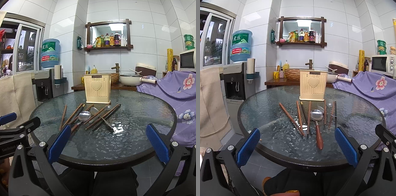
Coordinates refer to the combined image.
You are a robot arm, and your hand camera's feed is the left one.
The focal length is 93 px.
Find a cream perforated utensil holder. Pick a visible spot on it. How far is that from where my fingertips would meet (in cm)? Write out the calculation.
Where the fingertips would meet: pixel (108, 123), depth ~ 12.9 cm
Cream perforated utensil holder: pixel (98, 90), depth ~ 48.1 cm
Ahead = object depth - fingertip depth = 48.1 - 12.9 = 35.2 cm
Right of the fingertips ~ -5.3 cm
Down from the fingertips ~ -7.3 cm
Straight-line distance = sqrt(ahead**2 + right**2 + down**2) = sqrt(35.2**2 + (-5.3)**2 + (-7.3)**2) = 36.3 cm
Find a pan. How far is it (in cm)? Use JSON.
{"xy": [131, 80], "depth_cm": 98.1}
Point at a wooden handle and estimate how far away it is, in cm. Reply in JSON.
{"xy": [74, 128], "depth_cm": 26.5}
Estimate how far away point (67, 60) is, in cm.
109.2
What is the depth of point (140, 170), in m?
0.649
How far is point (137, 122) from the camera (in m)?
0.313
